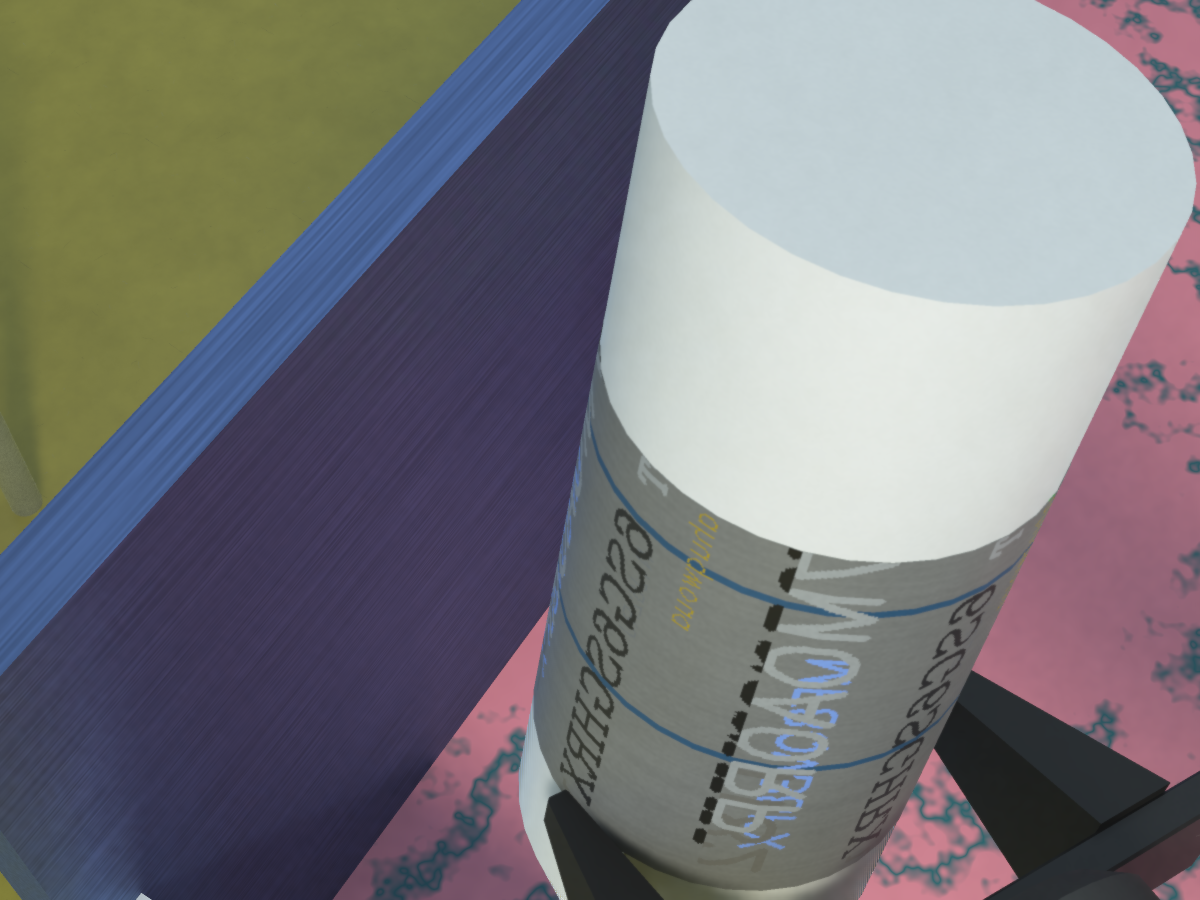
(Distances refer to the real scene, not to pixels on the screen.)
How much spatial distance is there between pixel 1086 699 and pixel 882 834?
42.6cm

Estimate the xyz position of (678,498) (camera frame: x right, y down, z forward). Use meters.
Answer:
(0.009, 0.006, 0.213)

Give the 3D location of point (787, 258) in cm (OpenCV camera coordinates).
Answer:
(1.8, -1.9, 18.1)

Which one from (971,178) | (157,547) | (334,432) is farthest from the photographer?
(334,432)

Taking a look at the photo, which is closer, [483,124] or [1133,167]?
[1133,167]

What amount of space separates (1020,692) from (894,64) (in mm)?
501

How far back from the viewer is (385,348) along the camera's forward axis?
46.9 centimetres

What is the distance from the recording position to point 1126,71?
21.0 centimetres

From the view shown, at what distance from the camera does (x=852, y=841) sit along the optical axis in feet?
0.857

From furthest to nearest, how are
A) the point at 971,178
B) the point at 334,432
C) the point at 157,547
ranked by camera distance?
1. the point at 334,432
2. the point at 157,547
3. the point at 971,178

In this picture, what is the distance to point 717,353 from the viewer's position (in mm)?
195

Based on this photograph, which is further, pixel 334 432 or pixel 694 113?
pixel 334 432

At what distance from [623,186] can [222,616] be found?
189 millimetres

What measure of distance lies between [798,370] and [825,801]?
0.080m

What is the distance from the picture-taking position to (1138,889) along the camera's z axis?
24.3 cm

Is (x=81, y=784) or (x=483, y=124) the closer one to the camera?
(x=81, y=784)

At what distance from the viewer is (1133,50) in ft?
2.801

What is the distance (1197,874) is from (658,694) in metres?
0.459

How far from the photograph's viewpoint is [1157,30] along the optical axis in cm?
86.1

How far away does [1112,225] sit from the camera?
191 millimetres

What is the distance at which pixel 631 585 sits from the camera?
9.01 inches

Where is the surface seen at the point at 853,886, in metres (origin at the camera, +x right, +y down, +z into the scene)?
(0.038, 0.066, 0.279)

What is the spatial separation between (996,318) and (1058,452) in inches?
1.25
